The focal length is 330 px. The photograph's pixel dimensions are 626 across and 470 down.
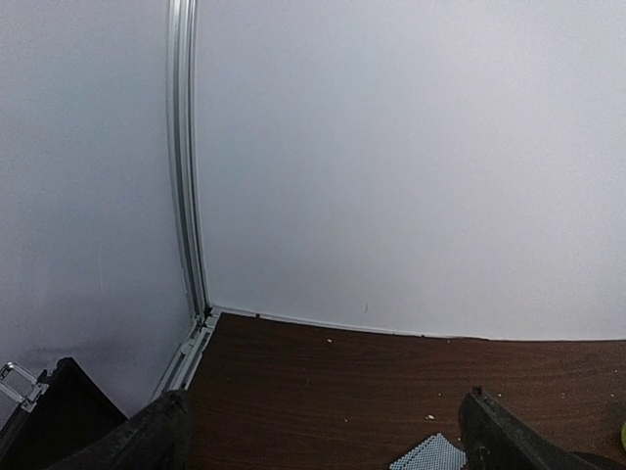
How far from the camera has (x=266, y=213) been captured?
508 millimetres

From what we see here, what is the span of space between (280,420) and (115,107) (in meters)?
0.44

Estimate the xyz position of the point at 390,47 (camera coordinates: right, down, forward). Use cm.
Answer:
(9.2, -26.5, 38.2)

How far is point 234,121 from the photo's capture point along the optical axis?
44.6 centimetres

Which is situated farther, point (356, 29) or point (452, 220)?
point (452, 220)

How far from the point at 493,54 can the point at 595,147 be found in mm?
239

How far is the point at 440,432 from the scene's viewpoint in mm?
398

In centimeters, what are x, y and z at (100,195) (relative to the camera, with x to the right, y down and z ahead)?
(-23.9, -5.4, 29.6)

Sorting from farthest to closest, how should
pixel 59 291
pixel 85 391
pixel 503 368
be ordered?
1. pixel 503 368
2. pixel 59 291
3. pixel 85 391

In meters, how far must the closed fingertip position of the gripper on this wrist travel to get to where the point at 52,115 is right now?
0.30

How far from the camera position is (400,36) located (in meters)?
0.37

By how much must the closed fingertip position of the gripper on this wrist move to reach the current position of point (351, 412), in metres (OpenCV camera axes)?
(0.040, 0.185, 0.331)

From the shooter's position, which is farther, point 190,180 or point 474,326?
point 474,326

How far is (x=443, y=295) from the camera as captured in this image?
1.793 feet

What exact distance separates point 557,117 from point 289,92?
40.8 centimetres

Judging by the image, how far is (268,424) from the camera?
0.40m

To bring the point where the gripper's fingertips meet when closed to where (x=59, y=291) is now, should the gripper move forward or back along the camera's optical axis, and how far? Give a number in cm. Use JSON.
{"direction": "forward", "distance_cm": 14.9}

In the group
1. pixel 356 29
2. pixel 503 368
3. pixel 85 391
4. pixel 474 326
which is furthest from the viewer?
pixel 474 326

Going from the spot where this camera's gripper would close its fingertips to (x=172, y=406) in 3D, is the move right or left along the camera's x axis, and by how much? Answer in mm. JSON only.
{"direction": "left", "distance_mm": 45}

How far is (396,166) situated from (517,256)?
26.9 centimetres

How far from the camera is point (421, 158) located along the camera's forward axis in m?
0.45

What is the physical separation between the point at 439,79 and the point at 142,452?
1.576 ft

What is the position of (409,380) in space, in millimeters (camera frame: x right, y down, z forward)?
(138, 215, 483)

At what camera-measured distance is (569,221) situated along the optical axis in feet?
1.52

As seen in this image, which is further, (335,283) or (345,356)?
(335,283)

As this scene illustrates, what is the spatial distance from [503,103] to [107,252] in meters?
0.56

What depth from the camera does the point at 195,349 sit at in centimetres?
50.4
